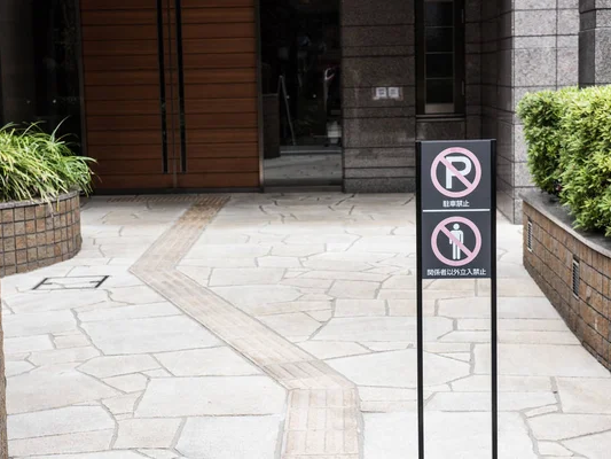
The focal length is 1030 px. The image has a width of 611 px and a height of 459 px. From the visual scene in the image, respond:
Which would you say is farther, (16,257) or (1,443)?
(16,257)

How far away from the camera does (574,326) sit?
698 cm

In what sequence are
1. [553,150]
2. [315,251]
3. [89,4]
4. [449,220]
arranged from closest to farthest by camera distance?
[449,220], [553,150], [315,251], [89,4]

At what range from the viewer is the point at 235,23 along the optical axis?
15.0 metres

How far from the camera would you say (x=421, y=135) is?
14698mm

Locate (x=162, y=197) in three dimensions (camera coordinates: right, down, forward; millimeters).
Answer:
(-2074, -456, 14940)

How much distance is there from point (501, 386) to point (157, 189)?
10.1 meters

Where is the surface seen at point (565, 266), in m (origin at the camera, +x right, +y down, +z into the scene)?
(1.83, 0.26, 7.30)

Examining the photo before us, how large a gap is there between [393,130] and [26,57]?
537 cm

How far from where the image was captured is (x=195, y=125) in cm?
1521

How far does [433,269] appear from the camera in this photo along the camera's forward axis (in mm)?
4326

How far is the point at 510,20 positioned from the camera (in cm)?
1163

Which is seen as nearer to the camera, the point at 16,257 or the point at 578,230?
the point at 578,230

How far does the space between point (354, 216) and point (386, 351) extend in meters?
6.15

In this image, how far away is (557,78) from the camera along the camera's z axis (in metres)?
11.6

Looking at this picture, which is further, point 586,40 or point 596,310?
point 586,40

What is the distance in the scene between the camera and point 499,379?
607 cm

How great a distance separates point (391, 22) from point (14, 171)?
21.6 feet

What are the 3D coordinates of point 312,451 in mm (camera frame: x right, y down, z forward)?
(33, 1056, 4922)

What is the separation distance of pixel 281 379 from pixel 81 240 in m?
5.60

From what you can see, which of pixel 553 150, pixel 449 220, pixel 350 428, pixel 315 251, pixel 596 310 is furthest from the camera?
pixel 315 251

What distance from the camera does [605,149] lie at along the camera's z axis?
6.30m

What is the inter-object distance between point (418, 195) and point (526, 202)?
5022 millimetres
